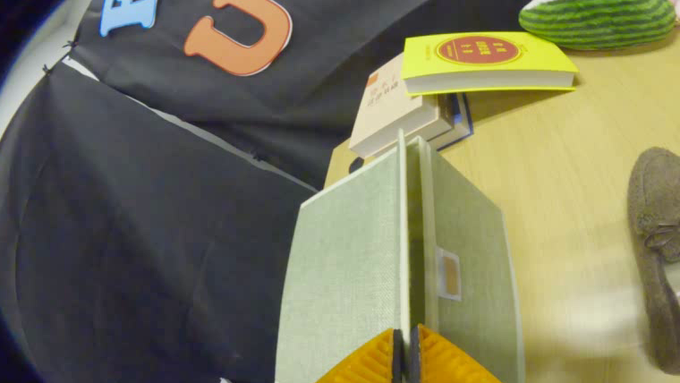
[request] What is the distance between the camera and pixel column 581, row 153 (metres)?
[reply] ~0.257 metres.
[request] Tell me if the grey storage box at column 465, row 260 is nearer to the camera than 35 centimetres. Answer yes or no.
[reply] Yes.
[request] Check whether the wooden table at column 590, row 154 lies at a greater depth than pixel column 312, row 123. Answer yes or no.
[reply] No.
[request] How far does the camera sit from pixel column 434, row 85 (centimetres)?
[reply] ~37.7 centimetres.
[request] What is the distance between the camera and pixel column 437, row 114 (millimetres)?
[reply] ~406 millimetres.
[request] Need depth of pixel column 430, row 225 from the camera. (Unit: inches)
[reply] ~7.5 inches.
